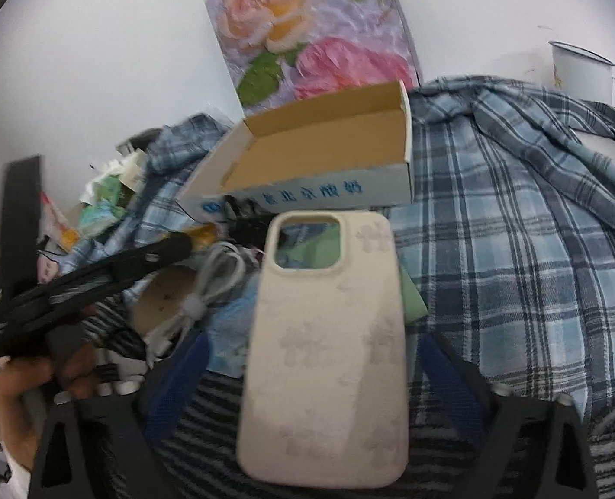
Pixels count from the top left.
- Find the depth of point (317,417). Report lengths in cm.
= 9.2
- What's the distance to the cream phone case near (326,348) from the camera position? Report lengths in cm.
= 11.0
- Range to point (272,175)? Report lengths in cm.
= 29.3
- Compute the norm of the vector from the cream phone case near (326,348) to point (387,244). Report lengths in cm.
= 6.5
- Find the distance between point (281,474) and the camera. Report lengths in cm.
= 7.9
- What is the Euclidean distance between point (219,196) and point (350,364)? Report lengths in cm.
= 19.3
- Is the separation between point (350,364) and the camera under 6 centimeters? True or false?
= False.
